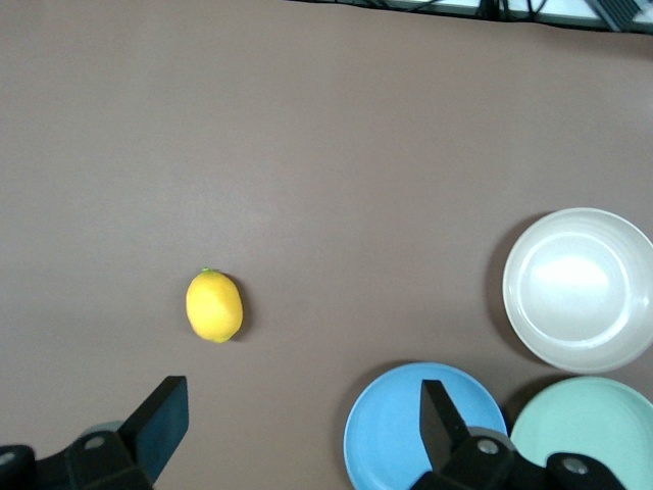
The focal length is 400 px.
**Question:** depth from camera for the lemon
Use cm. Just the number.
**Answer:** 43.7

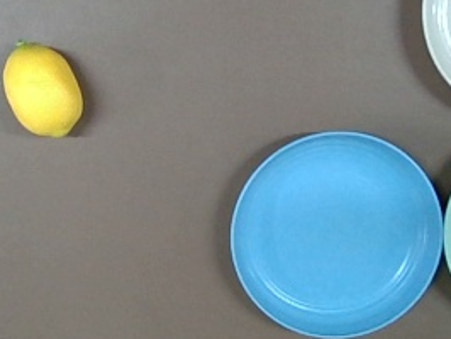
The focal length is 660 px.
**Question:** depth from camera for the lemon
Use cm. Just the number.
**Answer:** 55.3

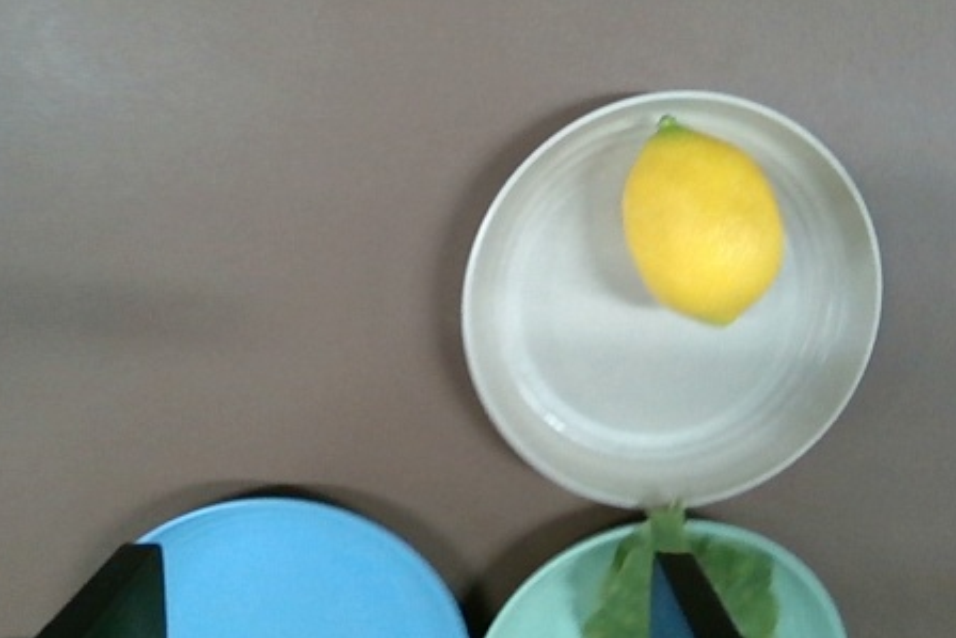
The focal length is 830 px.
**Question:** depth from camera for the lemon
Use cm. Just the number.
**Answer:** 33.6

